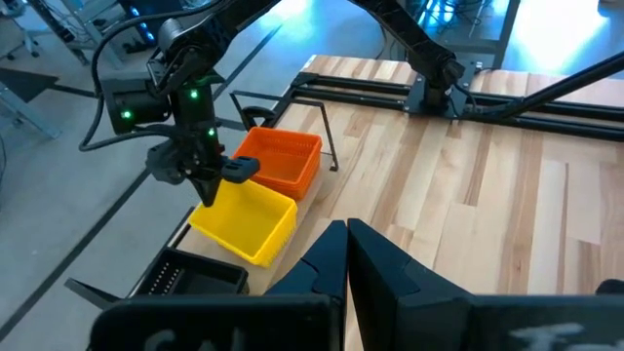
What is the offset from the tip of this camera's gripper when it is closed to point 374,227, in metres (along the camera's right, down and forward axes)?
(0.099, 0.070, 0.469)

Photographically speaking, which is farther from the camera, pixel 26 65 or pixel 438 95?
pixel 26 65

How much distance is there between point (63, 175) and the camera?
231.3cm

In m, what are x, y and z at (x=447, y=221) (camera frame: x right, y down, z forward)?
(0.233, 0.076, 0.556)

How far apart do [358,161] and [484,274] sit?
0.319 metres

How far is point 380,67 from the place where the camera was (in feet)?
2.820

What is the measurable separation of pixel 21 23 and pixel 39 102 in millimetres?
1508

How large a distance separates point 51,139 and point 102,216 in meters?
1.267

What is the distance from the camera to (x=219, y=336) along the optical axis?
0.120 feet

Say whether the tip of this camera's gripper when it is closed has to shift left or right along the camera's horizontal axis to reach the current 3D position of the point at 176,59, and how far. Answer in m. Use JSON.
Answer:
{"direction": "left", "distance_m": 0.177}

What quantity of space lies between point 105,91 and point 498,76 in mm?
798

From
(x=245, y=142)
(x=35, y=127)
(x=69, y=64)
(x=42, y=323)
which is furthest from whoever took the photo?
(x=69, y=64)

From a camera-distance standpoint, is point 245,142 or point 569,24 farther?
point 569,24

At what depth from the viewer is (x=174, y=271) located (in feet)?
1.737

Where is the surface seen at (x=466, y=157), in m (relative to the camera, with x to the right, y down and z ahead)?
(0.303, -0.043, 0.630)

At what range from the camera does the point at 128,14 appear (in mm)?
3121

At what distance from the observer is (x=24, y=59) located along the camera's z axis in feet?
12.581

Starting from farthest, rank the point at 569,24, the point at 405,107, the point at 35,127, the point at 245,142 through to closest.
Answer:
the point at 35,127 > the point at 569,24 > the point at 405,107 > the point at 245,142

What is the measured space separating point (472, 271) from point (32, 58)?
5.210 m

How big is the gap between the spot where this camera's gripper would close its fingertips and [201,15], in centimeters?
39.4

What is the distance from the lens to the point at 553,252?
1.602ft

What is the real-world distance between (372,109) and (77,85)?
11.841 feet

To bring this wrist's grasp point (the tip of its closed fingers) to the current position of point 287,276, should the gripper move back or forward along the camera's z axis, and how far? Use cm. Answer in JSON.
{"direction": "back", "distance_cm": 4.3}

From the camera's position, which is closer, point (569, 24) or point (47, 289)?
point (47, 289)

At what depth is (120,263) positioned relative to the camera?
172.2 centimetres

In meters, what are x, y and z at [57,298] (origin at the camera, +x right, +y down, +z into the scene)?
(-1.380, 0.642, 1.670)

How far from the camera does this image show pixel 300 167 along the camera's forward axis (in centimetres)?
64.0
